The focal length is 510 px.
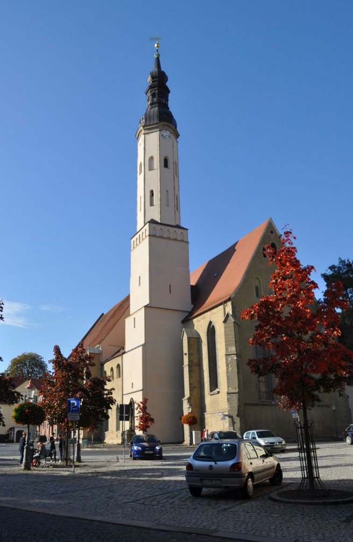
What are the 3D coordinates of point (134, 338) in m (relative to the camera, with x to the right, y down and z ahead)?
(-3.42, 5.57, 41.42)

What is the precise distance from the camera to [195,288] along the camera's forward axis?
45.2m

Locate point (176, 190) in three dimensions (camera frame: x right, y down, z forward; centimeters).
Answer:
(-2, -712, 4505)

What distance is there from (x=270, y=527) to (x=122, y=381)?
1406 inches

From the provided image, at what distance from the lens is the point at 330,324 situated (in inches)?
492

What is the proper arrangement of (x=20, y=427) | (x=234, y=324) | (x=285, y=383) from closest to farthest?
(x=285, y=383) < (x=234, y=324) < (x=20, y=427)

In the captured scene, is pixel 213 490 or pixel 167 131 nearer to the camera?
pixel 213 490

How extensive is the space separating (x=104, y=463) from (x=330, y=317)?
15804 millimetres

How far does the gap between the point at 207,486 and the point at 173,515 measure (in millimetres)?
2087

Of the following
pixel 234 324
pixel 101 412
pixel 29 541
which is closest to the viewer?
pixel 29 541

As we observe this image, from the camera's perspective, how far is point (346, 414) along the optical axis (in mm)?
37003

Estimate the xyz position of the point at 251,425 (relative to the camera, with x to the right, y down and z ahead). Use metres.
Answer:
(4.92, 10.13, 33.01)

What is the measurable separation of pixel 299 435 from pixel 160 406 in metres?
25.8

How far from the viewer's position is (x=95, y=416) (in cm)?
2414

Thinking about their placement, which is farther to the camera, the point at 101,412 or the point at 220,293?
the point at 220,293

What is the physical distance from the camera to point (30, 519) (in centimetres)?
905

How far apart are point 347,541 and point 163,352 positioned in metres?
33.3

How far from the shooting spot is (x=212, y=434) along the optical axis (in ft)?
84.7

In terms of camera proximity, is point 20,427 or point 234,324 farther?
point 20,427

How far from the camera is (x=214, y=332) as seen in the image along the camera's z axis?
37435 millimetres

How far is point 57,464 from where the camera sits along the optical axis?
77.7ft

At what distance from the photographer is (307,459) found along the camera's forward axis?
1139 cm

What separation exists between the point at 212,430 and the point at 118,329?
1903 centimetres
